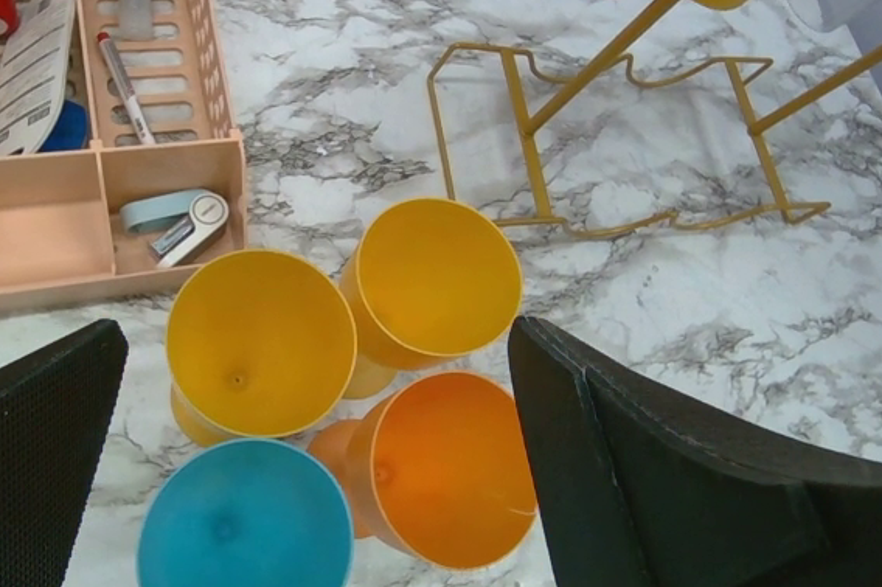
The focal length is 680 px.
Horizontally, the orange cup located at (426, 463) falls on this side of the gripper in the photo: right
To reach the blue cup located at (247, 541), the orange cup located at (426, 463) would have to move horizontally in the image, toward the left.
